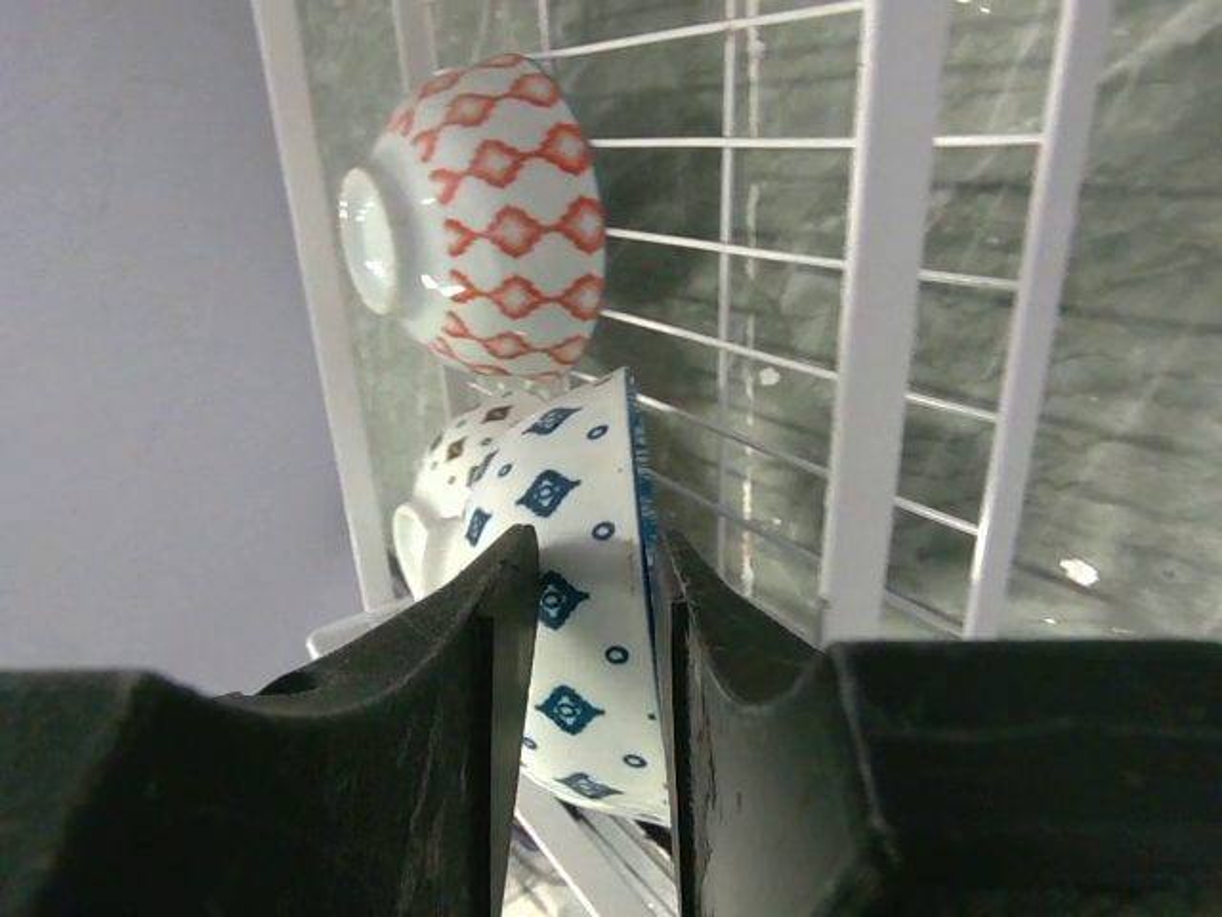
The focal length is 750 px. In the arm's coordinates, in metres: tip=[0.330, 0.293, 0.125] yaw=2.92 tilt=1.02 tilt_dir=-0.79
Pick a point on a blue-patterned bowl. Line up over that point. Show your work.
Blue-patterned bowl: pixel (566, 472)
Where the gripper would land: (609, 537)
Offset right in the picture ≈ -0.019 m
Offset up in the picture ≈ 0.007 m
Picture right, in the arm's axes = (cos(yaw), sin(yaw)) = (cos(2.92), sin(2.92)) = (-0.976, 0.220)
Picture up, in the arm's axes = (-sin(yaw), cos(yaw)) = (-0.220, -0.976)
Move = offset right * picture right + offset up * picture up = -0.019 * (-0.976, 0.220) + 0.007 * (-0.220, -0.976) = (0.017, -0.011) m
New position = tip + move = (0.330, 0.293) + (0.017, -0.011) = (0.347, 0.282) m
Distance to move = sqrt(0.017^2 + (-0.011)^2) = 0.02025 m
Lined up before the move (within 0.02 m)? 0.02025 >= 0.02, so no
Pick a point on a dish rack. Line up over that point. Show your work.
Dish rack: pixel (881, 314)
Where the gripper would land: (609, 537)
Offset right in the picture ≈ 0.048 m
Offset up in the picture ≈ 0.053 m
Picture right, in the arm's axes = (cos(yaw), sin(yaw)) = (cos(2.92), sin(2.92)) = (-0.976, 0.220)
Picture up, in the arm's axes = (-sin(yaw), cos(yaw)) = (-0.220, -0.976)
Move = offset right * picture right + offset up * picture up = 0.048 * (-0.976, 0.220) + 0.053 * (-0.220, -0.976) = (-0.059, -0.041) m
New position = tip + move = (0.330, 0.293) + (-0.059, -0.041) = (0.271, 0.252) m
Distance to move = sqrt((-0.059)^2 + (-0.041)^2) = 0.072 m
Lined up before the move (within 0.02 m)? 0.072 >= 0.02, so no
